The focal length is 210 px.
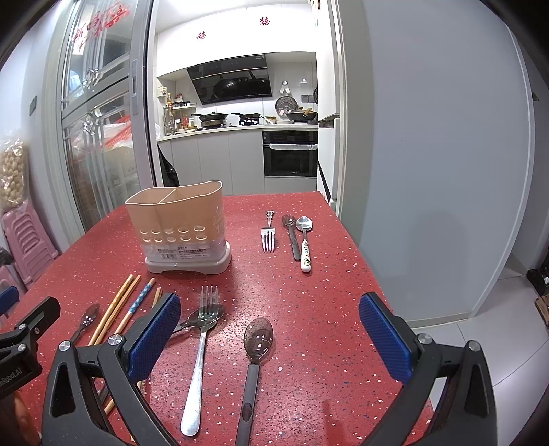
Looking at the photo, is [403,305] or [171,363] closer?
[171,363]

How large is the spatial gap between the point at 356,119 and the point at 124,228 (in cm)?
67.0

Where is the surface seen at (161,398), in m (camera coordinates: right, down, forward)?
(-0.108, 0.165, 0.143)

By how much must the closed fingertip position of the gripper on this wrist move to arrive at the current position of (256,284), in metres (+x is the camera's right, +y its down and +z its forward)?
(-0.020, 0.036, 0.173)

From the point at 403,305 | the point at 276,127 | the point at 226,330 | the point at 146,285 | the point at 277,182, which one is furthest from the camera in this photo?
the point at 277,182

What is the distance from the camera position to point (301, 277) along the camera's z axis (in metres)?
0.311

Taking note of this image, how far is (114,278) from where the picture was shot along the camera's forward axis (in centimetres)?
30.7

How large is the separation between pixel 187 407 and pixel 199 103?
9.158ft

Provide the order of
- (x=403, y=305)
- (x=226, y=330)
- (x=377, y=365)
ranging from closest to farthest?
(x=377, y=365) < (x=226, y=330) < (x=403, y=305)

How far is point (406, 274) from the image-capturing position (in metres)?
0.588

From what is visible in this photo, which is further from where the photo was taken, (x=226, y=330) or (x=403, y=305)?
(x=403, y=305)

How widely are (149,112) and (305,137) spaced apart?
1499 millimetres

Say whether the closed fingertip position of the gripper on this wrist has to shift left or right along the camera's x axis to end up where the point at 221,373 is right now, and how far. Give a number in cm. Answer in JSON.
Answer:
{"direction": "left", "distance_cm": 5.0}

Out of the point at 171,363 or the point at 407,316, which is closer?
the point at 171,363

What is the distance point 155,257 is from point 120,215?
43.1 cm

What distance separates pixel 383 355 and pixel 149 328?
103 mm

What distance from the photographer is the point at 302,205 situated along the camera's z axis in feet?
1.841

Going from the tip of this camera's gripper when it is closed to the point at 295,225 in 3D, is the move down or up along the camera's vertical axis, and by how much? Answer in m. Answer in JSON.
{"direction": "up", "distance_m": 0.056}

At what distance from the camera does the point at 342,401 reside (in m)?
0.143

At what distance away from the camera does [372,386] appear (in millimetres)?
150

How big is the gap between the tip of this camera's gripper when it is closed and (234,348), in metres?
0.125

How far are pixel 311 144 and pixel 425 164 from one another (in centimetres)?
151.0

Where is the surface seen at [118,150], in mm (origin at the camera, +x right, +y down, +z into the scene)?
(-651, -365, 691)

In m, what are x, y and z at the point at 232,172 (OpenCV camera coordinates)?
(-0.371, -0.629, 2.043)

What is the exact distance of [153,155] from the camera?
0.636m

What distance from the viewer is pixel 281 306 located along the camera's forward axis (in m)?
0.262

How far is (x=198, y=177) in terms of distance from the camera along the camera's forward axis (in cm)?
213.2
